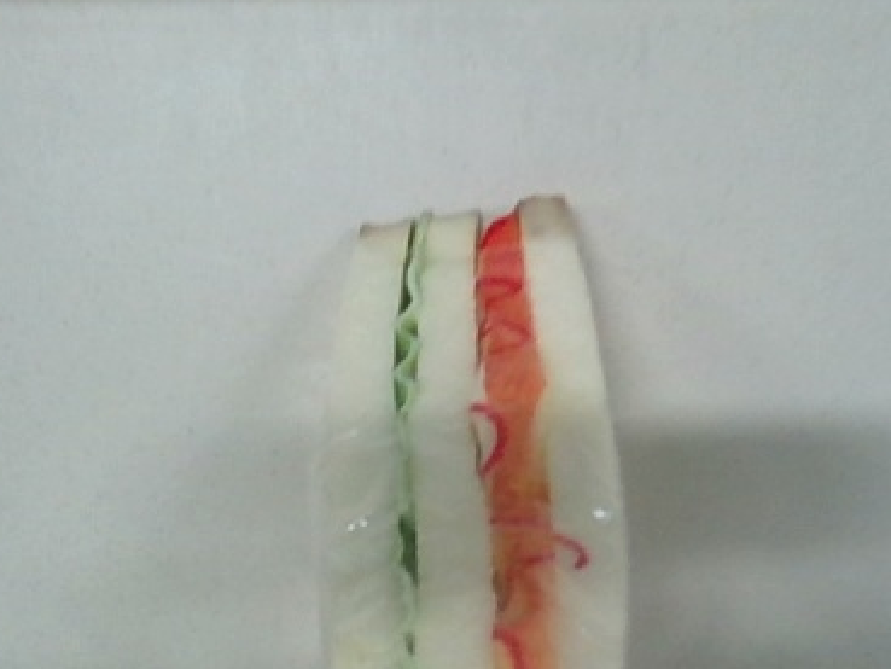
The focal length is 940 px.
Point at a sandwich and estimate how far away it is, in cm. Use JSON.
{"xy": [474, 580], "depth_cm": 15.1}
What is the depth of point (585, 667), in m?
0.15
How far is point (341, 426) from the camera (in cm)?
15.8
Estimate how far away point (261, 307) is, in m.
0.21
